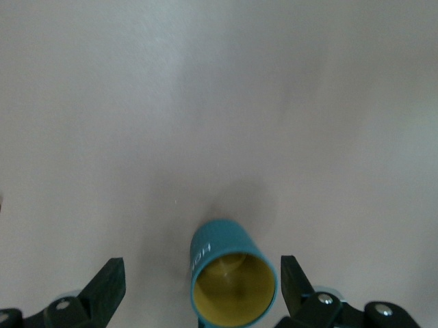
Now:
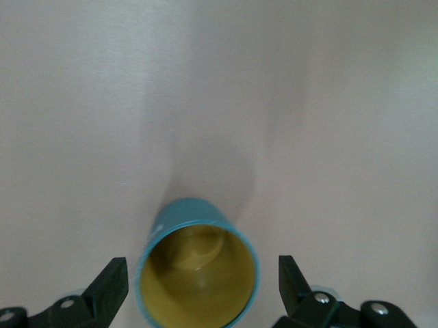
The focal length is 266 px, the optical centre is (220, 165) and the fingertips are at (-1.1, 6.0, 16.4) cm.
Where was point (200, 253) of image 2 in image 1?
[226, 263]
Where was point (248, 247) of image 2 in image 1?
[269, 265]
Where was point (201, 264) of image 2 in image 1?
[227, 271]
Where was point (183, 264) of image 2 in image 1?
[213, 270]
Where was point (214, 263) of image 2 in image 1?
[238, 272]
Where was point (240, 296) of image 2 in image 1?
[260, 303]
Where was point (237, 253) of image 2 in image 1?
[259, 267]
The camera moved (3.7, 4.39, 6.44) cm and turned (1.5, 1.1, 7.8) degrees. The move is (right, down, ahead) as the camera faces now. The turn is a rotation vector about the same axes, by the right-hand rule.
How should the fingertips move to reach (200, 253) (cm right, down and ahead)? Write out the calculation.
Match in image 1: (226, 263)
Lens distortion: small
With the camera's turn undone = (226, 263) rotated by (-1.5, -1.1, -7.8) degrees = (235, 269)
Parallax in x = 235 - 200 = 35 px
Pixels from centre = 235 - 220 = 15 px
Depth = (focal length × move right - pixels from centre × move ahead) / parallax = (266 × 3.7 - 15 × 6.44) / 35 = (984.2 - 96.6) / 35 = 887.6 / 35 = 25.4 cm
Right of the camera = (x - centre x) × depth / focal length = (200 - 220) × 25.4 / 266 = -1.9 cm
Down from the camera = (y - centre y) × depth / focal length = (253 - 165) × 25.4 / 266 = 8.4 cm
Offset = (right, down, depth) - fingertips = (-1.9, 8.4, 25.4) - (-1.1, 6.0, 16.4) = (-0.8, 2.4, 9.0) cm
Would the fingertips close on that exact spot? no
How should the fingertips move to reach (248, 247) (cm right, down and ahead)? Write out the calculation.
Match in image 1: (269, 265)
Lens distortion: small
With the camera's turn undone = (269, 265) rotated by (-1.5, -1.1, -7.8) degrees = (278, 265)
Parallax in x = 278 - 248 = 30 px
Pixels from centre = 278 - 220 = 58 px
Depth = (focal length × move right - pixels from centre × move ahead) / parallax = (266 × 3.7 - 58 × 6.44) / 30 = (984.2 - 373.52) / 30 = 610.68 / 30 = 20.4 cm
Right of the camera = (x - centre x) × depth / focal length = (248 - 220) × 20.4 / 266 = 2.1 cm
Down from the camera = (y - centre y) × depth / focal length = (247 - 165) × 20.4 / 266 = 6.3 cm
Offset = (right, down, depth) - fingertips = (2.1, 6.3, 20.4) - (-1.1, 6.0, 16.4) = (3.2, 0.3, 4.0) cm
Would the fingertips close on that exact spot? no
